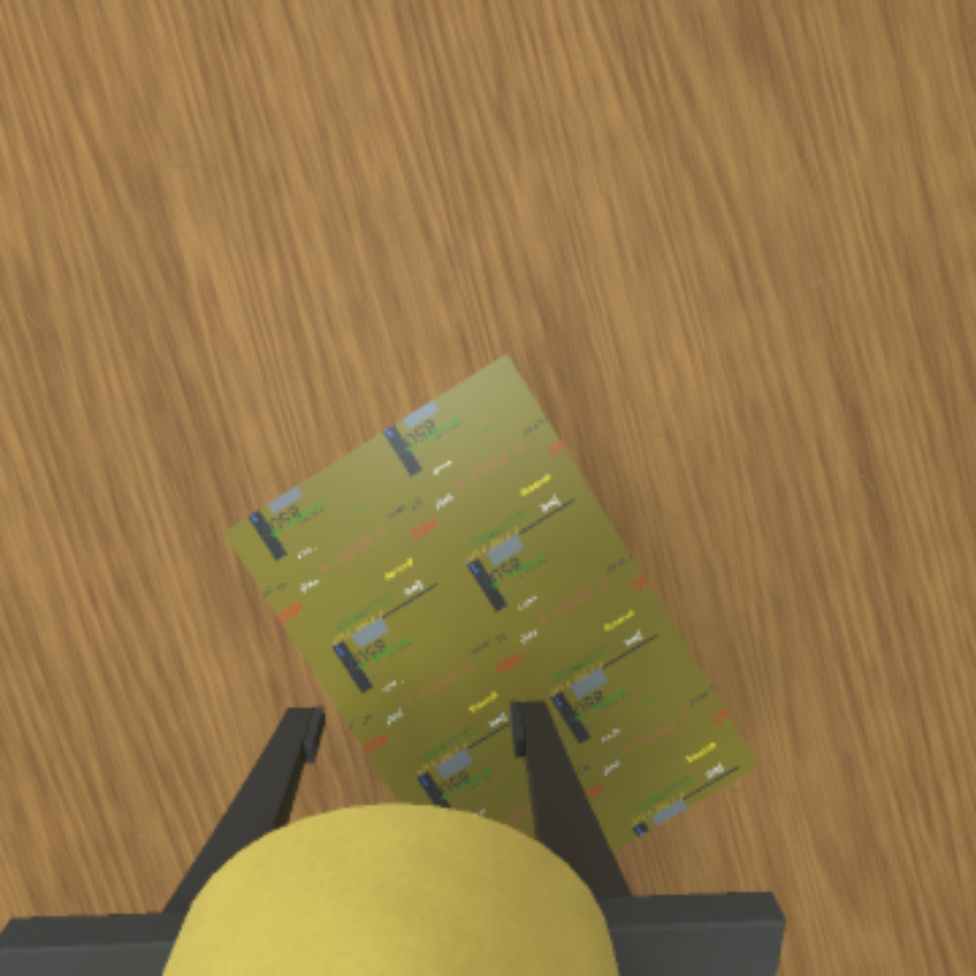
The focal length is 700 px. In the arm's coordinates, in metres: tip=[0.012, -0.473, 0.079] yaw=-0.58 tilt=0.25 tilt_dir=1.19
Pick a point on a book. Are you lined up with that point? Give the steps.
Book: at (489, 614)
Going straight down, the gripper lands at: (441, 620)
Offset right in the picture ≈ 0.017 m
Offset up in the picture ≈ 0.002 m
Picture right, in the arm's axes = (cos(yaw), sin(yaw)) = (cos(-0.58), sin(-0.58)) = (0.836, -0.548)
Picture up, in the arm's axes = (-sin(yaw), cos(yaw)) = (0.548, 0.836)
Move = offset right * picture right + offset up * picture up = 0.017 * (0.836, -0.548) + 0.002 * (0.548, 0.836) = (0.015, -0.008) m
Goal = tip + move = (0.012, -0.473) + (0.015, -0.008) = (0.027, -0.481) m
Distance to move = sqrt(0.015^2 + (-0.008)^2) = 0.017 m
Lined up (within 0.02 m)? 0.017 < 0.02, so yes
